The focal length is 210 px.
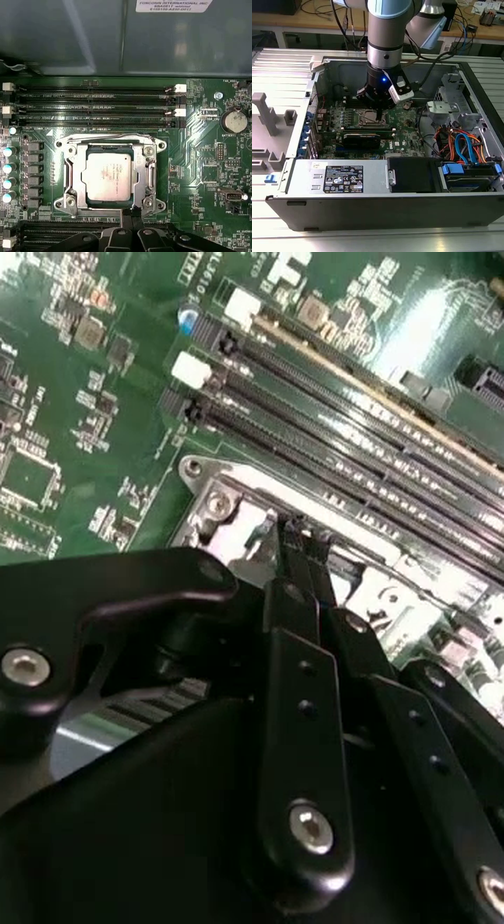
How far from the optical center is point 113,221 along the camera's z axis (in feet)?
0.620

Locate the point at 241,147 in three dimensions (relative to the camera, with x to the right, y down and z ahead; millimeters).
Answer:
(107, 20, 197)

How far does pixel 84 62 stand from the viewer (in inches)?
6.51

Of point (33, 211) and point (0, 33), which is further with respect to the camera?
point (33, 211)

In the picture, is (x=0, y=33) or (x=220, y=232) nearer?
(x=0, y=33)

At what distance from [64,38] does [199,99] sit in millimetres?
130

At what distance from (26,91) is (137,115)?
0.335ft

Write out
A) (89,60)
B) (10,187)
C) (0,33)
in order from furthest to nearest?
1. (10,187)
2. (89,60)
3. (0,33)

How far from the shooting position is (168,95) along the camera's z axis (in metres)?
0.190

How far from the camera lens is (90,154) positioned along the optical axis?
0.601 feet

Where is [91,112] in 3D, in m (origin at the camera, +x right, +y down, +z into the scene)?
(-0.031, -0.013, 0.189)

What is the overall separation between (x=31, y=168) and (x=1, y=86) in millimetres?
81

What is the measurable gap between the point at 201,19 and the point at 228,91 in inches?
4.56

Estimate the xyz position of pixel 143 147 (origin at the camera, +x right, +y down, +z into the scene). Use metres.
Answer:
(0.016, 0.019, 0.188)

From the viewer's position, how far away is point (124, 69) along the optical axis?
0.177 metres

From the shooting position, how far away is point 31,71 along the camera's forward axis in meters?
0.187

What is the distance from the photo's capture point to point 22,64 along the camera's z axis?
0.562ft

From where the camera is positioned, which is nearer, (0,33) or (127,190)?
(0,33)

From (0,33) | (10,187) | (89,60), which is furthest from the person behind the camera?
(10,187)

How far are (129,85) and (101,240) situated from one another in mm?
132

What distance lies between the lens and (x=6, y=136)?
0.613ft

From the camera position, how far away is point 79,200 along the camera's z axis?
18.2cm

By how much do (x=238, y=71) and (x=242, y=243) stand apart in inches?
6.18
